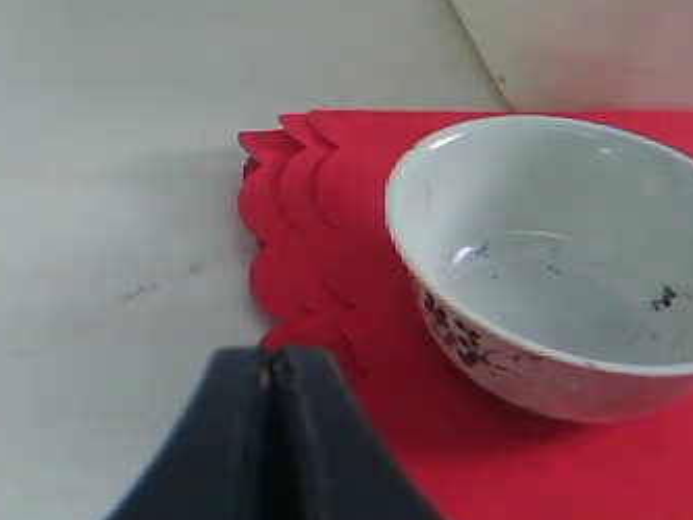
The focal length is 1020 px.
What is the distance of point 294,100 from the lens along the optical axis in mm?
466

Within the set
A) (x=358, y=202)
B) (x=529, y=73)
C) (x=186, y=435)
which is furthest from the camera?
(x=529, y=73)

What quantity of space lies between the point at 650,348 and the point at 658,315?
0.041ft

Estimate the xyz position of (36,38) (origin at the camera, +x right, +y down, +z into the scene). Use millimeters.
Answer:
(-155, -111, 497)

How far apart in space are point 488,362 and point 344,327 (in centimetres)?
6.8

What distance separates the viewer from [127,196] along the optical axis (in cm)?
40.7

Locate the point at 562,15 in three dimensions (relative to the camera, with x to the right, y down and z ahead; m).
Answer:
(0.090, -0.102, 0.429)

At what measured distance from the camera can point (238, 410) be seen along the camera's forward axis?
0.326ft

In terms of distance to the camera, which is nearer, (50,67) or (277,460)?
(277,460)

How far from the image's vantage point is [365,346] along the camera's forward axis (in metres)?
0.35

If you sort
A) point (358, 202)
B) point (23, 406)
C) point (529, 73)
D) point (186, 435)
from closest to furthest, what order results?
point (186, 435)
point (23, 406)
point (358, 202)
point (529, 73)

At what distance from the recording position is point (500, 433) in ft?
1.06

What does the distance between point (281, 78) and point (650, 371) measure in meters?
0.26

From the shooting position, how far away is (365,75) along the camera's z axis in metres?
0.48

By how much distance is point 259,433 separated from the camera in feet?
0.32

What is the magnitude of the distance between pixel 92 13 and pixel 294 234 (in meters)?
0.21

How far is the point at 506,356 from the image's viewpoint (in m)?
0.29

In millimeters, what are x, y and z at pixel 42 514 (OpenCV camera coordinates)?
(-88, 73, 300)

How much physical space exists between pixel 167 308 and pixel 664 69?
229mm

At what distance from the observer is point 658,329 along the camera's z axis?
34.2 centimetres

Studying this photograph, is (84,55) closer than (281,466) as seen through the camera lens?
No

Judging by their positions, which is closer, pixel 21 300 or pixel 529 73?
pixel 21 300

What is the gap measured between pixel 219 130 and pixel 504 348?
0.671ft
